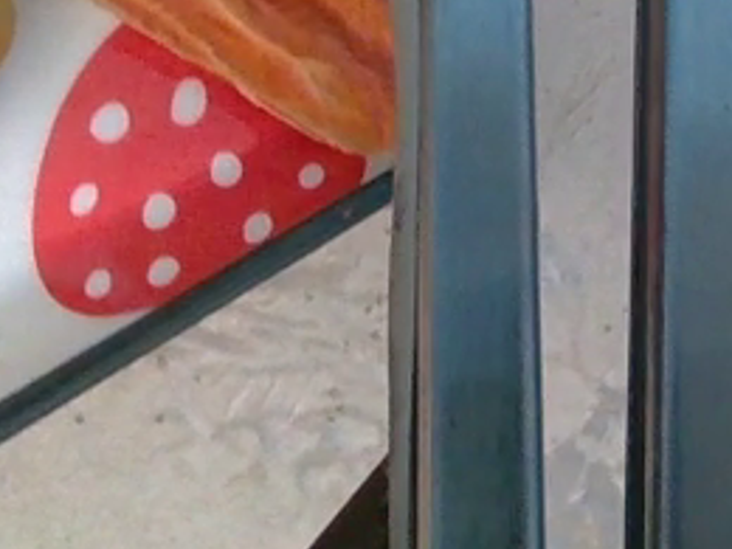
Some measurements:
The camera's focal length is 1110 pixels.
* **point [77, 513] observed depth:** 23.8cm
* **camera proximity point [556, 364] vs point [519, 271]:** point [519, 271]
* **point [54, 522] depth estimate:** 23.6cm
* **point [192, 170] z distance from camera:** 24.1cm
